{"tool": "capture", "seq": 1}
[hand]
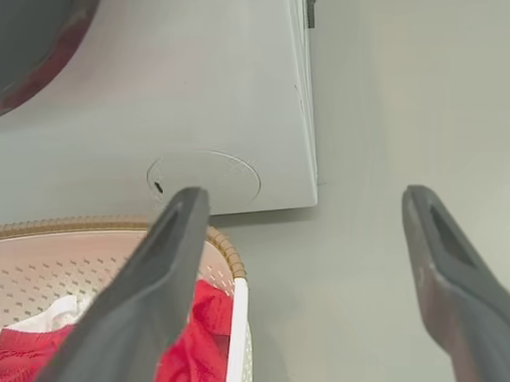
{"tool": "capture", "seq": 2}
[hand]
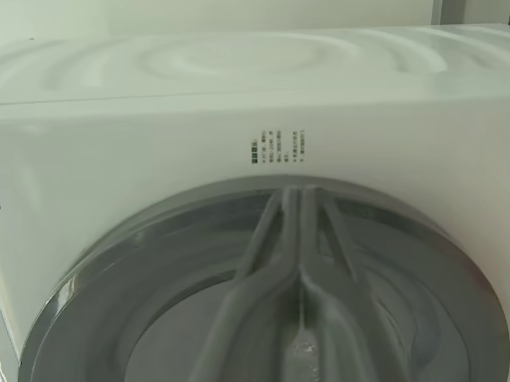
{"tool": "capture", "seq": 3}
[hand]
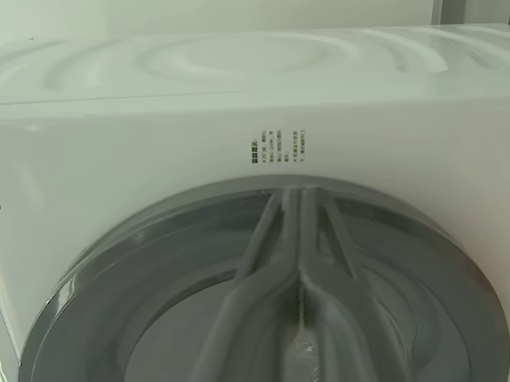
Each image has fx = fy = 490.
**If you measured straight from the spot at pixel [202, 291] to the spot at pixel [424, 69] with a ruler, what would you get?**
32.4 cm or so.

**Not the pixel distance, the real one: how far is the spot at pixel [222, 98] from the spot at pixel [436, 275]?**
I get 25.1 cm.

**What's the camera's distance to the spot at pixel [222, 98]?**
Estimated at 41.7 cm.

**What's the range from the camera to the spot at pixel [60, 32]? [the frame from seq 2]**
That's 95.4 cm.

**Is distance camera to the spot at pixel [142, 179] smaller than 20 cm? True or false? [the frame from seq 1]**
false

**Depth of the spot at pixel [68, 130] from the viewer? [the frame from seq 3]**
Around 40.7 cm.

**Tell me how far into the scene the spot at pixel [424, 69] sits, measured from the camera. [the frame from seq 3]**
About 51.3 cm from the camera.

